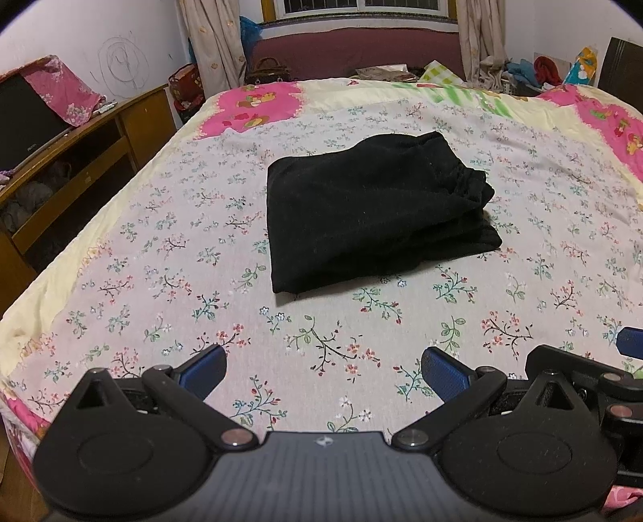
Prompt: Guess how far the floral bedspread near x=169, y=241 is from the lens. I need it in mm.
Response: 372

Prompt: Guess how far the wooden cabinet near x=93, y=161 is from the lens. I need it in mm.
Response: 705

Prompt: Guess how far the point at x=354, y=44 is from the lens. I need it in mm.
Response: 1562

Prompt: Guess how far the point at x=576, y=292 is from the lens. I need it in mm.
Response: 246

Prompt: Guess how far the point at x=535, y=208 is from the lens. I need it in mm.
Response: 354

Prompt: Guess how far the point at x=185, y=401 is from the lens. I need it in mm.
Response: 68

